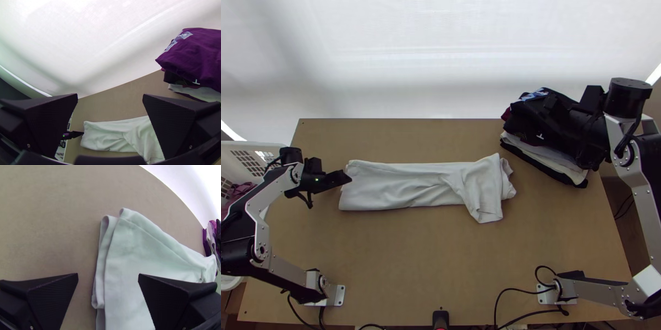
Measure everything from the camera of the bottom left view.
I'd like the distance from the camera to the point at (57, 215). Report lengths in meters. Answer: 0.121 meters.
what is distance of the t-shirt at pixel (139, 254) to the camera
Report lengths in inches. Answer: 5.8 inches.
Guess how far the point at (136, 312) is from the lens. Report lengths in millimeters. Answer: 135 millimeters.
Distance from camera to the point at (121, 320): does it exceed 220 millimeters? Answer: Nope.
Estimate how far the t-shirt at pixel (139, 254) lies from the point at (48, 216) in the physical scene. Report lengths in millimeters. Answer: 134 millimeters.
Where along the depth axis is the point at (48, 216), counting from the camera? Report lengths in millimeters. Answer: 115 millimeters.
